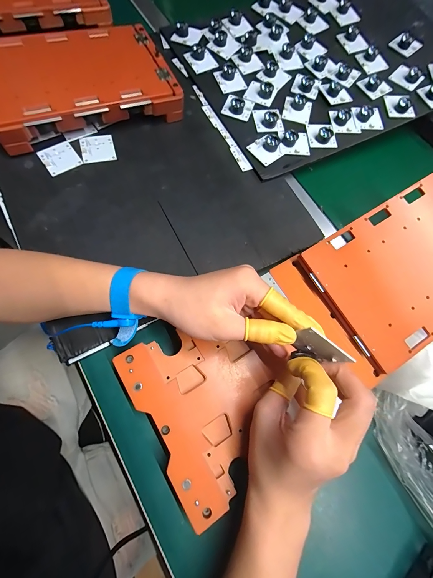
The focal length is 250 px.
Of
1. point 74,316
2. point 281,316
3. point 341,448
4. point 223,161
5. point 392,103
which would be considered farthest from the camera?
point 392,103

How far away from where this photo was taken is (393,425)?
10.97 inches

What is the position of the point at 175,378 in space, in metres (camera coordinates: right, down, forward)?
(-0.042, 0.091, 0.259)

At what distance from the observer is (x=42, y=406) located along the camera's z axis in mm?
412

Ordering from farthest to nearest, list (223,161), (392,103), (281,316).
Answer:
(392,103) > (223,161) > (281,316)

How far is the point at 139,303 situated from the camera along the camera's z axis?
22.6cm

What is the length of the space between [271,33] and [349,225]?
1.321 feet

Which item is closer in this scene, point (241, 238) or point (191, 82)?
point (241, 238)

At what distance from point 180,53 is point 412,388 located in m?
0.595

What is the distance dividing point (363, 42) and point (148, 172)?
0.466 meters

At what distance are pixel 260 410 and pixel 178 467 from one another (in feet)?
0.310

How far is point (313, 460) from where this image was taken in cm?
16.5

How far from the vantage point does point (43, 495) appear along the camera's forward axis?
0.293 meters

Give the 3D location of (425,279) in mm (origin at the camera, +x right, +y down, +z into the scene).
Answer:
(245, -11, 298)

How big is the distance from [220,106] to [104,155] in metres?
0.203

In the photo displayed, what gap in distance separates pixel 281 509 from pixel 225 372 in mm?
114

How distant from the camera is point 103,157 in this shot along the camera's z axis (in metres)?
0.359

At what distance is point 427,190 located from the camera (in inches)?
12.76

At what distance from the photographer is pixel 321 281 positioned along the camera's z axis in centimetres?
29.2

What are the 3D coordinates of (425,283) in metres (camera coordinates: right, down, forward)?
(0.244, -0.007, 0.297)

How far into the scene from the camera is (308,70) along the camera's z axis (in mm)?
440

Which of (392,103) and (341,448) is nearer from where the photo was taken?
(341,448)

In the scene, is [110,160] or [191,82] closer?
[110,160]
